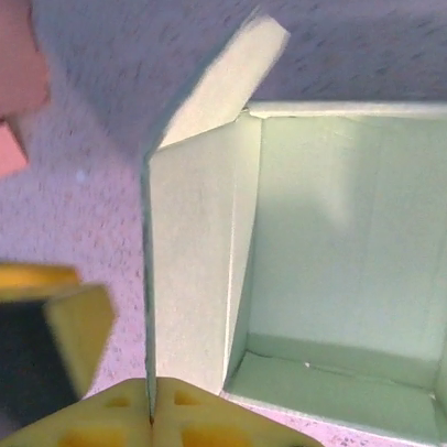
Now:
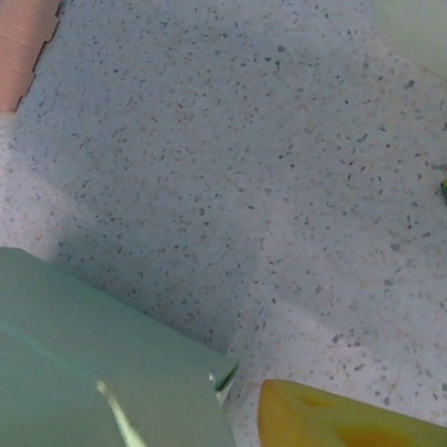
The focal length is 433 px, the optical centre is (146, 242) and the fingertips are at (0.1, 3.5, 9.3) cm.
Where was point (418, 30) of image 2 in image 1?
out of view
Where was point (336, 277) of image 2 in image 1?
out of view
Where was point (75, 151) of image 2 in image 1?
[134, 86]
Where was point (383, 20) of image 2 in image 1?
out of view
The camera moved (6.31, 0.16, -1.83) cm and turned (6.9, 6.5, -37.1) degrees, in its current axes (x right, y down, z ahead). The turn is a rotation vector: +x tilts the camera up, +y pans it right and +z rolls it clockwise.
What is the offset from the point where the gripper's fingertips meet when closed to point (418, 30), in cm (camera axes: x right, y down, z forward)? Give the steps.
Match in image 1: out of view, so can't triangulate
Depth ≈ 19.7 cm
Right of the camera ≈ 12.6 cm
Down from the camera ≈ -9.8 cm
Offset = (right, down, depth) - fingertips = (12.6, -9.8, 19.7) - (0.1, 3.5, 9.3) = (12.5, -13.3, 10.4) cm
Would closing now pinch that exact spot? no
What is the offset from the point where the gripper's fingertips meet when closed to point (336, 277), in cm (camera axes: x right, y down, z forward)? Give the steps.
Match in image 1: out of view, so can't triangulate
Depth ≈ 21.6 cm
Right of the camera = (x - centre x) * depth / focal length = (336 - 146) * 21.6 / 433 = 9.5 cm
Down from the camera = (y - centre y) * depth / focal length = (277 - 242) * 21.6 / 433 = 1.7 cm
Offset = (right, down, depth) - fingertips = (9.5, 1.7, 21.6) - (0.1, 3.5, 9.3) = (9.4, -1.8, 12.3) cm
Would closing now pinch that exact spot? no
